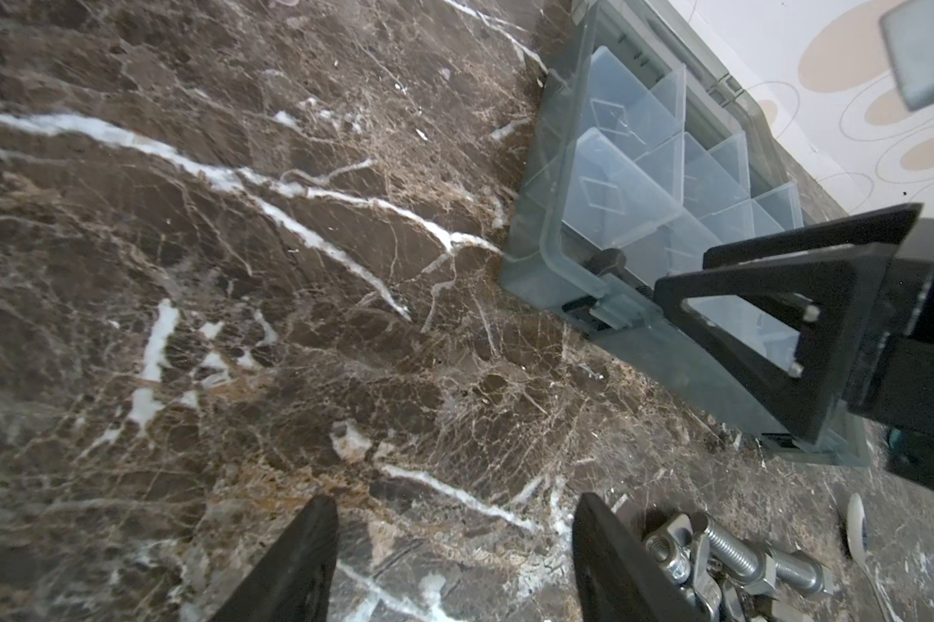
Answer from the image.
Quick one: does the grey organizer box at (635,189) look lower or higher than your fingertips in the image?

The grey organizer box at (635,189) is higher in the image.

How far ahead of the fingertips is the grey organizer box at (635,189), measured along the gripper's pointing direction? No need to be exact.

14 centimeters ahead.

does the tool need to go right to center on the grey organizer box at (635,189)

yes

